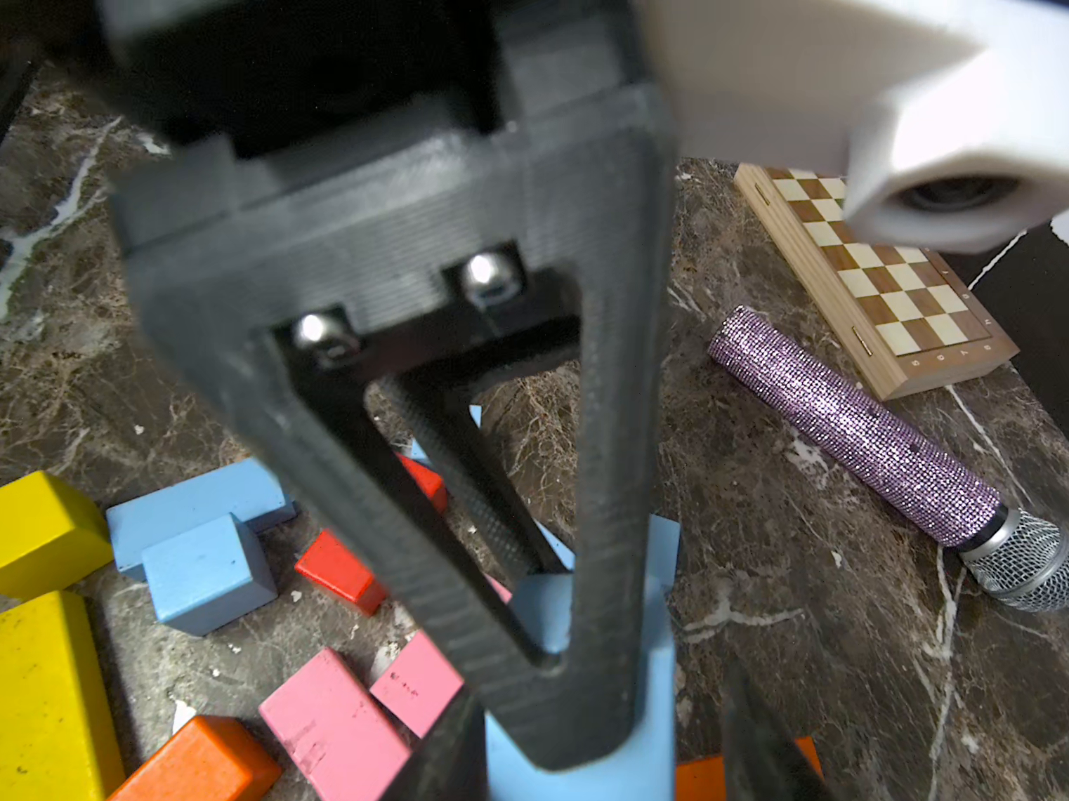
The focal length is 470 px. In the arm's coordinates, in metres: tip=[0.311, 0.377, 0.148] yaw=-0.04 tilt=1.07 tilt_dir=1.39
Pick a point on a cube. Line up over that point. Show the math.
Cube: pixel (194, 791)
Going straight down, the gripper lands at: (600, 702)
Offset right in the image ≈ -0.105 m
Offset up in the image ≈ -0.017 m
Image right, in the arm's axes = (cos(yaw), sin(yaw)) = (cos(-0.04), sin(-0.04)) = (0.999, -0.040)
Image up, in the arm's axes = (-sin(yaw), cos(yaw)) = (0.040, 0.999)
Move = offset right · image right + offset up · image up = -0.105 · (0.999, -0.040) + (-0.017) · (0.040, 0.999) = (-0.106, -0.013) m
Goal = tip + move = (0.311, 0.377) + (-0.106, -0.013) = (0.205, 0.364) m
Length of the move = √((-0.106)² + (-0.013)²) = 0.107 m
Already lined up (within 0.02 m)? 0.107 ≥ 0.02, so no
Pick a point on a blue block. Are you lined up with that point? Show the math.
Blue block: pixel (208, 574)
Going straight down, the gripper lands at: (600, 702)
Offset right in the image ≈ -0.126 m
Offset up in the image ≈ 0.045 m
Image right, in the arm's axes = (cos(yaw), sin(yaw)) = (cos(-0.04), sin(-0.04)) = (0.999, -0.040)
Image up, in the arm's axes = (-sin(yaw), cos(yaw)) = (0.040, 0.999)
Move = offset right · image right + offset up · image up = -0.126 · (0.999, -0.040) + 0.045 · (0.040, 0.999) = (-0.124, 0.050) m
Goal = tip + move = (0.311, 0.377) + (-0.124, 0.050) = (0.187, 0.427) m
Length of the move = √((-0.124)² + 0.050²) = 0.134 m
Lined up (within 0.02 m)? 0.134 ≥ 0.02, so no
